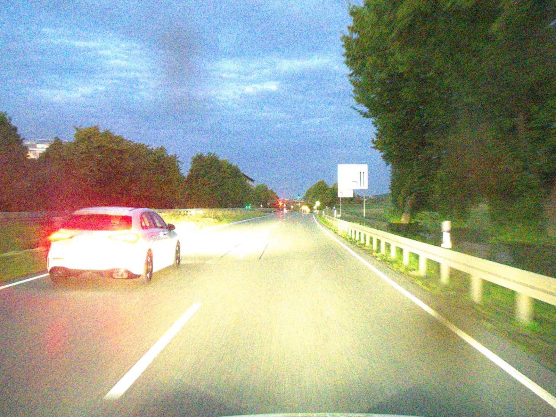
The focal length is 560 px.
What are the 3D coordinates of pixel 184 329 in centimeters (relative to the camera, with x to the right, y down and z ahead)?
(-113, 140, 684)

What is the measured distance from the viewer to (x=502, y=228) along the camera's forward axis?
13.8 meters

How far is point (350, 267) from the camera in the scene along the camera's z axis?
13991 millimetres

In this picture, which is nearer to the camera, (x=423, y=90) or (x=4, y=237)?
(x=4, y=237)

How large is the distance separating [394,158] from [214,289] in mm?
20587

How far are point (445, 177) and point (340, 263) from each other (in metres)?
8.67

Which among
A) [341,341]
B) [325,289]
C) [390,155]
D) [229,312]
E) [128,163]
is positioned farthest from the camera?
[128,163]

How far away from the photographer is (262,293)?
9.80 meters

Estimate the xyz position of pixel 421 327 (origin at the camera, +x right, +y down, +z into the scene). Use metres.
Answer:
(1.82, 1.44, 7.07)

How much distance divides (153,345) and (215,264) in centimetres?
828

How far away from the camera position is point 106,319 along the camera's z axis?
24.3 feet

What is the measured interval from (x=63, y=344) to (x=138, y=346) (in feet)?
2.54

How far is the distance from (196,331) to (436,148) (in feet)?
60.5

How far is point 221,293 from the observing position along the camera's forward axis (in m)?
9.64

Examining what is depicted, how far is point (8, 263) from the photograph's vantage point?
11.3 metres

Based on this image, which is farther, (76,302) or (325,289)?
(325,289)

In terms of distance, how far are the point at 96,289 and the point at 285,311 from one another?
144 inches

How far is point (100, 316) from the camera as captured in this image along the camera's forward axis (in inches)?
301

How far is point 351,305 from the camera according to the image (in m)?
8.58

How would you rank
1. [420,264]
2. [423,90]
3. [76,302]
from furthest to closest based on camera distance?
1. [423,90]
2. [420,264]
3. [76,302]

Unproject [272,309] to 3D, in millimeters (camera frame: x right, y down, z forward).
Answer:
(-74, 1412, 8259)

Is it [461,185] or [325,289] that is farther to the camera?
[461,185]

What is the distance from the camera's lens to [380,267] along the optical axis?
45.8ft
